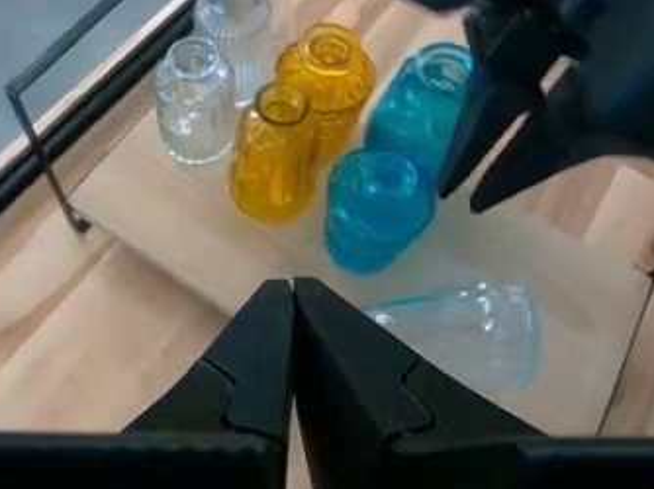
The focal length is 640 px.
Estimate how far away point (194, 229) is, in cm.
48.2
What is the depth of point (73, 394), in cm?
46.3
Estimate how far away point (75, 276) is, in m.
0.508
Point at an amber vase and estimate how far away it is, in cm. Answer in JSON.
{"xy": [277, 141], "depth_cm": 41.1}
